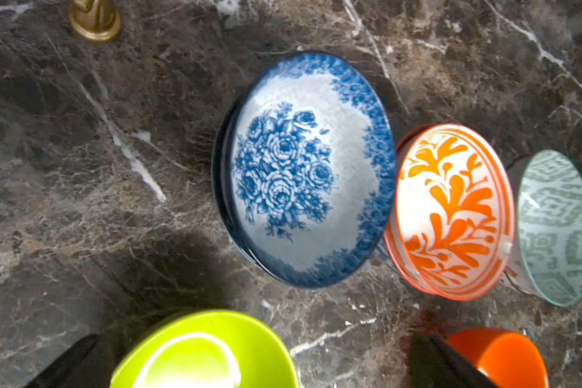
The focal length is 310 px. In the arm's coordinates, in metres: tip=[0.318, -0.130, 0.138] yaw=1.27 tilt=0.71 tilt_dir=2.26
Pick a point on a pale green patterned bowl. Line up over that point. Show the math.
Pale green patterned bowl: pixel (551, 268)
Where the gripper would land: (179, 273)
Gap right in the image ≈ 0.322 m
Gap up in the image ≈ -0.013 m
Image right, in the arm's axes = (cos(yaw), sin(yaw)) = (cos(1.27), sin(1.27)) = (0.296, 0.955)
Image up, in the arm's axes = (-sin(yaw), cos(yaw)) = (-0.955, 0.296)
Move = gap right * image right + gap up * image up = 0.322 * (0.296, 0.955) + (-0.013) * (-0.955, 0.296) = (0.108, 0.304) m
Target = tip + move = (0.318, -0.130) + (0.108, 0.304) = (0.426, 0.174) m
Distance to move = sqrt(0.108^2 + 0.304^2) = 0.323 m
Already lined up (within 0.02 m)? 0.323 >= 0.02, so no
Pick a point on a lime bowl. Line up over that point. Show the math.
Lime bowl: pixel (204, 386)
Where the gripper would land: (179, 273)
Gap right in the image ≈ 0.015 m
Gap up in the image ≈ -0.065 m
Image right, in the arm's axes = (cos(yaw), sin(yaw)) = (cos(1.27), sin(1.27)) = (0.296, 0.955)
Image up, in the arm's axes = (-sin(yaw), cos(yaw)) = (-0.955, 0.296)
Move = gap right * image right + gap up * image up = 0.015 * (0.296, 0.955) + (-0.065) * (-0.955, 0.296) = (0.067, -0.005) m
Target = tip + move = (0.318, -0.130) + (0.067, -0.005) = (0.385, -0.135) m
Distance to move = sqrt(0.067^2 + (-0.005)^2) = 0.067 m
Already lined up (within 0.02 m)? 0.067 >= 0.02, so no
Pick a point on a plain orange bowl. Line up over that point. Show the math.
Plain orange bowl: pixel (504, 355)
Where the gripper would land: (179, 273)
Gap right in the image ≈ 0.276 m
Gap up in the image ≈ -0.082 m
Image right, in the arm's axes = (cos(yaw), sin(yaw)) = (cos(1.27), sin(1.27)) = (0.296, 0.955)
Image up, in the arm's axes = (-sin(yaw), cos(yaw)) = (-0.955, 0.296)
Move = gap right * image right + gap up * image up = 0.276 * (0.296, 0.955) + (-0.082) * (-0.955, 0.296) = (0.160, 0.239) m
Target = tip + move = (0.318, -0.130) + (0.160, 0.239) = (0.478, 0.109) m
Distance to move = sqrt(0.160^2 + 0.239^2) = 0.288 m
Already lined up (within 0.02 m)? 0.288 >= 0.02, so no
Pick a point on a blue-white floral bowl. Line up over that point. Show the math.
Blue-white floral bowl: pixel (309, 158)
Where the gripper would land: (179, 273)
Gap right in the image ≈ 0.081 m
Gap up in the image ≈ 0.072 m
Image right, in the arm's axes = (cos(yaw), sin(yaw)) = (cos(1.27), sin(1.27)) = (0.296, 0.955)
Image up, in the arm's axes = (-sin(yaw), cos(yaw)) = (-0.955, 0.296)
Move = gap right * image right + gap up * image up = 0.081 * (0.296, 0.955) + 0.072 * (-0.955, 0.296) = (-0.045, 0.099) m
Target = tip + move = (0.318, -0.130) + (-0.045, 0.099) = (0.273, -0.031) m
Distance to move = sqrt((-0.045)^2 + 0.099^2) = 0.109 m
Already lined up (within 0.02 m)? 0.109 >= 0.02, so no
